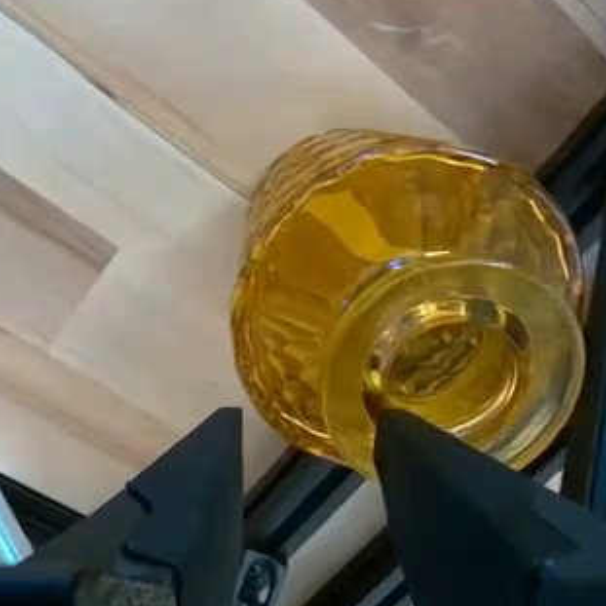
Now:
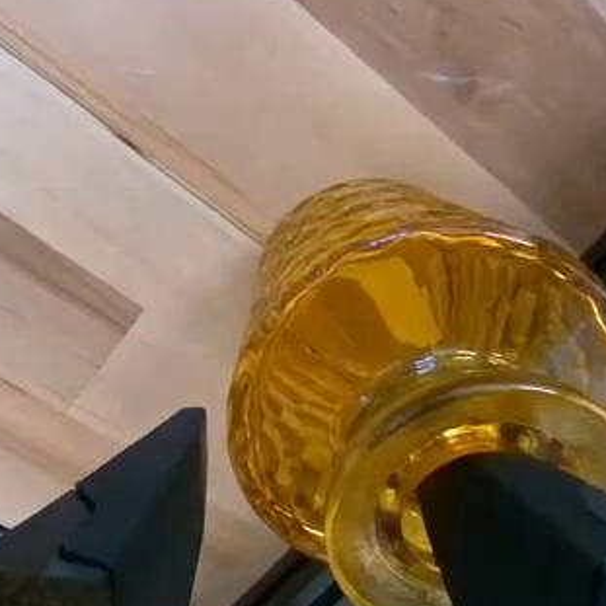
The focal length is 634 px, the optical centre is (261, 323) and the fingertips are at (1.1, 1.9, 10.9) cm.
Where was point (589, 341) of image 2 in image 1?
[536, 234]
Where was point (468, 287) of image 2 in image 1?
[421, 200]
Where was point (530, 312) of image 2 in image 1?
[480, 215]
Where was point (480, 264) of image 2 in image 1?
[430, 178]
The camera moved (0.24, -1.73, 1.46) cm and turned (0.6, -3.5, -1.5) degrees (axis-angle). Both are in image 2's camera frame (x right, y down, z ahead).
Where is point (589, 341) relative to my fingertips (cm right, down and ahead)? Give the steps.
In image 1: (536, 234)
Lens distortion: small
Corrected for the turn = (536, 234) rotated by (-0.6, 3.5, 1.5) degrees = (585, 246)
Parallax in y = 246 - 341 = -95 px
Pixels from centre = 246 - 323 = -77 px
Depth = (focal length * move down - pixels from centre * move ahead) / parallax = (634 * (-1.73) - (-77) * 1.46) / (-95) = (-1096.82 - (-112.42)) / (-95) = -984.4 / (-95) = 10.4 cm
Right of the camera = (x - centre x) * depth / focal length = (589 - 261) * 10.4 / 634 = 5.4 cm
Down from the camera = (y - centre y) * depth / focal length = (341 - 323) * 10.4 / 634 = 0.3 cm
Offset = (right, down, depth) - fingertips = (5.4, 0.3, 10.4) - (1.1, 1.9, 10.9) = (4.3, -1.6, -0.5) cm
Would the fingertips close on that exact spot? maybe
